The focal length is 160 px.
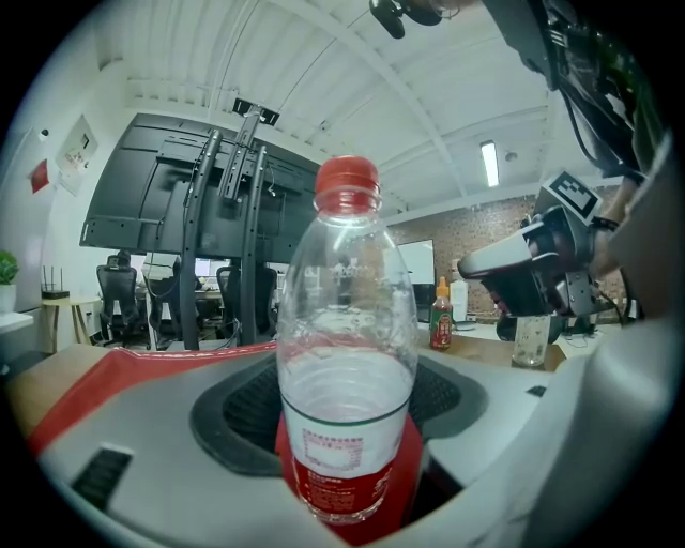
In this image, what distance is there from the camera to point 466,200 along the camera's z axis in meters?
3.099

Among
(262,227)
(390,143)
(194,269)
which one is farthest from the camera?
(390,143)

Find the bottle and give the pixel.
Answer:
(346, 364)

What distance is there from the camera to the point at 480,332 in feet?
7.371

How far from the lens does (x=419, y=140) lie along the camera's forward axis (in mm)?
2003

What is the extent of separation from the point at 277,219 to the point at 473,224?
13.415ft

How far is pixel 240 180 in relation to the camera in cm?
57.0

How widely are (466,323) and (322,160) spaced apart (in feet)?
13.251

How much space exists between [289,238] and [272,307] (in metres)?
1.027

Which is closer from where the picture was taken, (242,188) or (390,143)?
(242,188)

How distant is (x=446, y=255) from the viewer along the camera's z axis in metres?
3.466

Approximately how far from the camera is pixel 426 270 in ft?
10.594

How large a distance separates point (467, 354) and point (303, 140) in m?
3.030

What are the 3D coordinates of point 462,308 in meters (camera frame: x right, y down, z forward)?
(2.471, 0.747, 2.807)

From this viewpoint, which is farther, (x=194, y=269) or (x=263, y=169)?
(x=263, y=169)

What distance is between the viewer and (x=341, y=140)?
2.139 meters

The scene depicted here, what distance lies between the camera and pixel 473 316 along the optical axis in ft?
9.012

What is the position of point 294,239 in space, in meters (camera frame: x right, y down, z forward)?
(-0.244, -0.173, 0.821)
